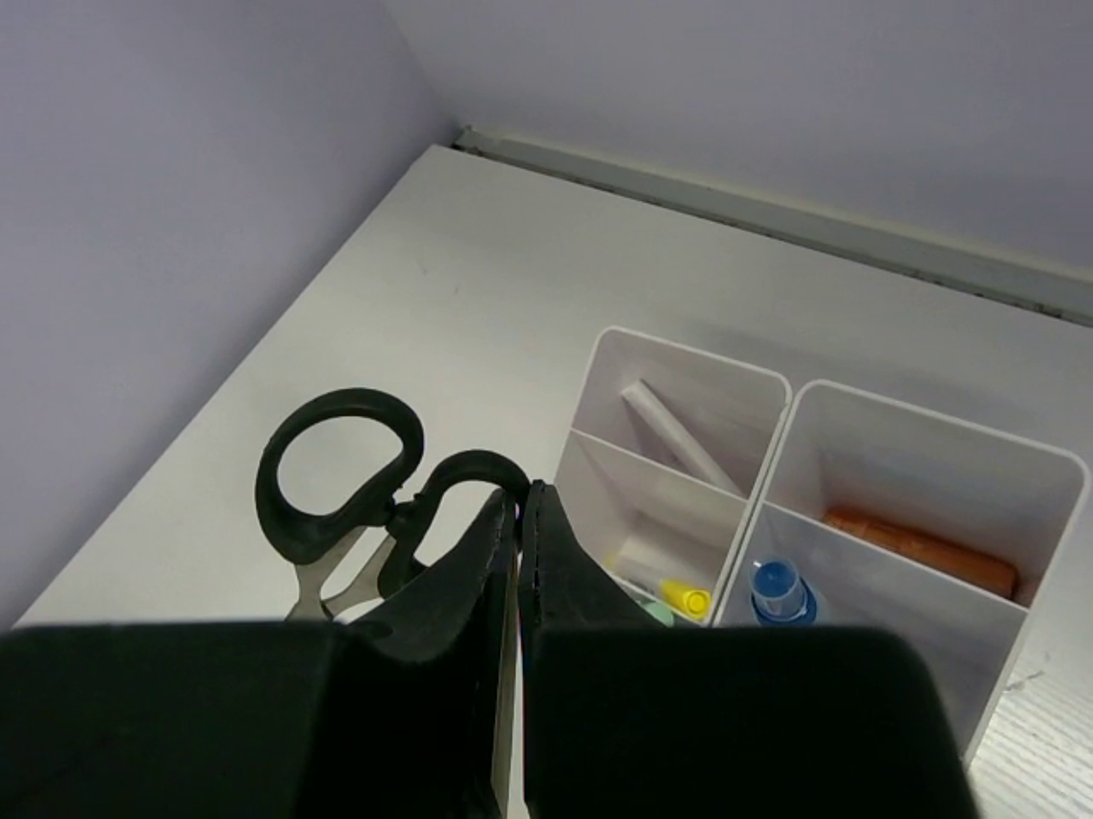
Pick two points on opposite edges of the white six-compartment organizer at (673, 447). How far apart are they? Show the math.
Actual size ≈ 19.2 cm
Opposite edges: (575, 414), (1031, 612)
Size in the image = sqrt((1031 - 575)^2 + (612 - 414)^2) = 497 px
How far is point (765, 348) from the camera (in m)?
0.427
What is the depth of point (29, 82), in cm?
48.6
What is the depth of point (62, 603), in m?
0.596
